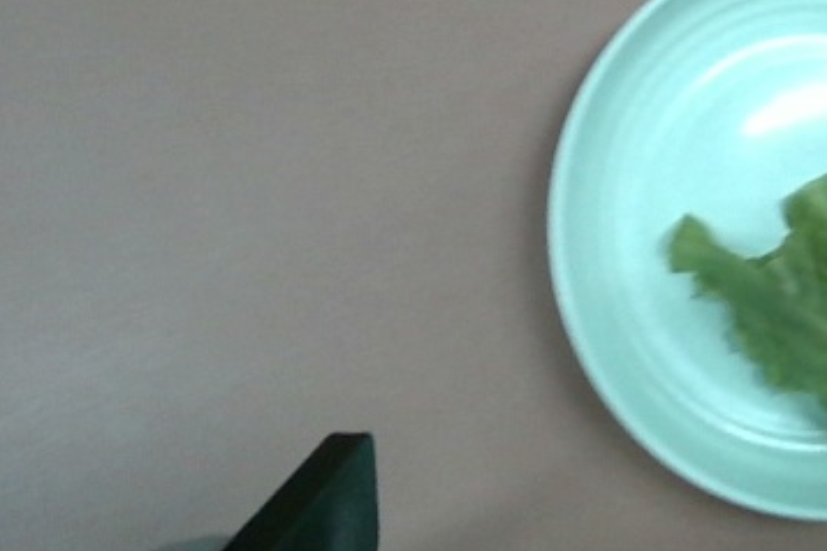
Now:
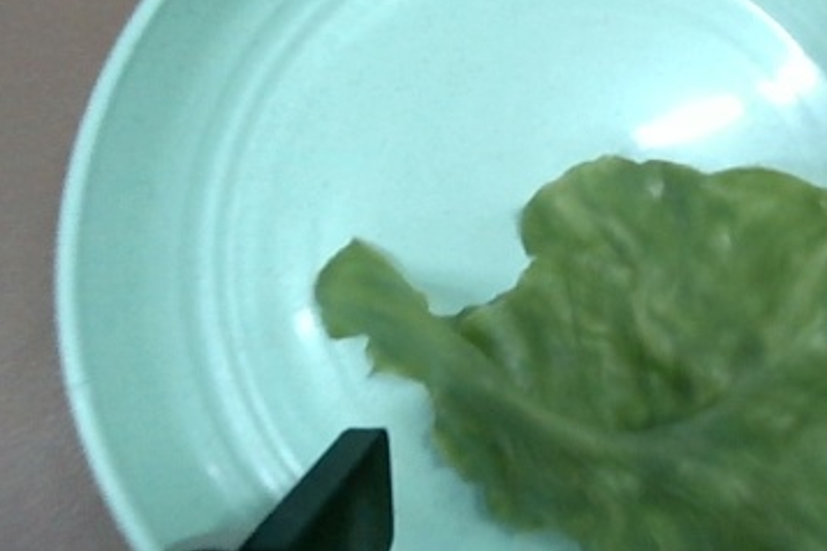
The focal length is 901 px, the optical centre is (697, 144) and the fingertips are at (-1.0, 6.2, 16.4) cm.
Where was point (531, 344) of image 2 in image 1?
[798, 281]
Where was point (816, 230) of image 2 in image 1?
out of view
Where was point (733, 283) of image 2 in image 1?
out of view
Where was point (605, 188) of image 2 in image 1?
out of view
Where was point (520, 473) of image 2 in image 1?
[796, 355]
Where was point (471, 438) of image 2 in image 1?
[765, 334]
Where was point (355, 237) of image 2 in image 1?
[687, 212]
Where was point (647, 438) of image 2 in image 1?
out of view
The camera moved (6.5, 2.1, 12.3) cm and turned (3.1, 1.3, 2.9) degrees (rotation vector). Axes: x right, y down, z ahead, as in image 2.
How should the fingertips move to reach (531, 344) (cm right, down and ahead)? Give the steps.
In image 1: (798, 281)
Lens distortion: small
Corrected for the turn = (798, 281) rotated by (-3.1, -1.3, -2.9) degrees = (786, 326)
Shift in x = 786 - 531 = 255 px
Pixels from centre = 786 - 697 = 89 px
Depth = (focal length * move right - pixels from centre * move ahead) / shift = (901 * 6.5 - 89 * 12.3) / 255 = (5856.5 - 1094.7) / 255 = 4761.8 / 255 = 18.7 cm
Right of the camera = (x - centre x) * depth / focal length = (531 - 697) * 18.7 / 901 = -3.4 cm
Down from the camera = (y - centre y) * depth / focal length = (344 - 144) * 18.7 / 901 = 4.2 cm
Offset = (right, down, depth) - fingertips = (-3.4, 4.2, 18.7) - (-1.0, 6.2, 16.4) = (-2.4, -2.0, 2.3) cm
Is that point where the fingertips would close? no
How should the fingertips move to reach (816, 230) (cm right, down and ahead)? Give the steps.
In image 1: out of view, so can't triangulate
Depth ≈ 20.6 cm
Right of the camera = (x - centre x) * depth / focal length = (816 - 697) * 20.6 / 901 = 2.7 cm
Down from the camera = (y - centre y) * depth / focal length = (230 - 144) * 20.6 / 901 = 2.0 cm
Offset = (right, down, depth) - fingertips = (2.7, 2.0, 20.6) - (-1.0, 6.2, 16.4) = (3.7, -4.2, 4.2) cm
Is that point where the fingertips would close? no
